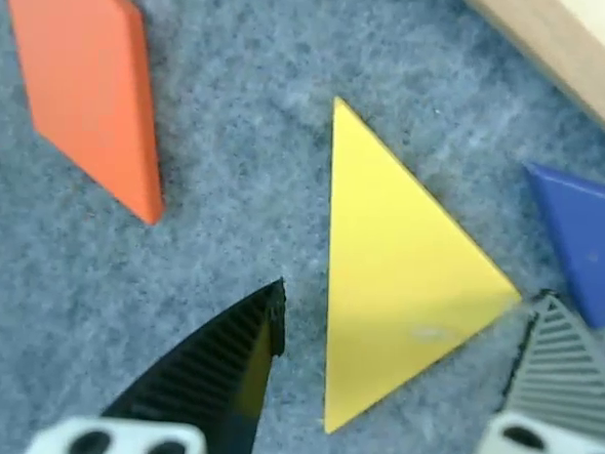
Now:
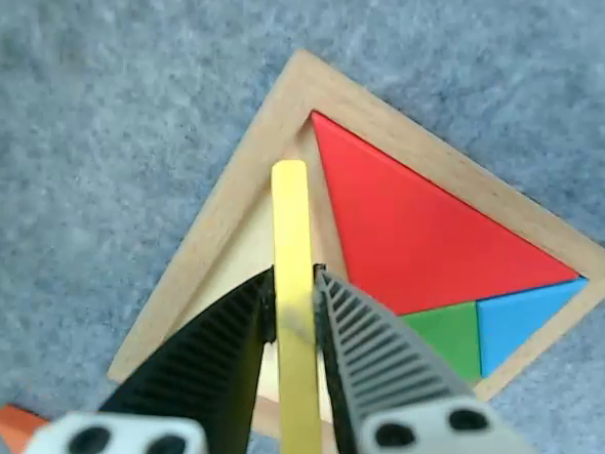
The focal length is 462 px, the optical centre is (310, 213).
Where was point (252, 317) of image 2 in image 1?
on the gripper
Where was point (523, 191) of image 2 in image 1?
out of view
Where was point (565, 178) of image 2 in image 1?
out of view
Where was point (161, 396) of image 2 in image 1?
on the gripper
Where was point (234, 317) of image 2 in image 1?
on the gripper
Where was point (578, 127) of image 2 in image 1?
out of view
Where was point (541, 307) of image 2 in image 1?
out of view
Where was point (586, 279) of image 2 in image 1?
out of view
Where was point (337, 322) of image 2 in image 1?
on the gripper
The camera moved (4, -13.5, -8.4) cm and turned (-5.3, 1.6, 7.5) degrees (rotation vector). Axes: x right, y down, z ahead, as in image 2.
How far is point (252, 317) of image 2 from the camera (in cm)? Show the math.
In image 1: it moves with the camera, so can't triangulate
Estimated depth: about 10.9 cm
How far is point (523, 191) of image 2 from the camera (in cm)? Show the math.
In image 1: out of view, so can't triangulate
Estimated depth: about 13.9 cm
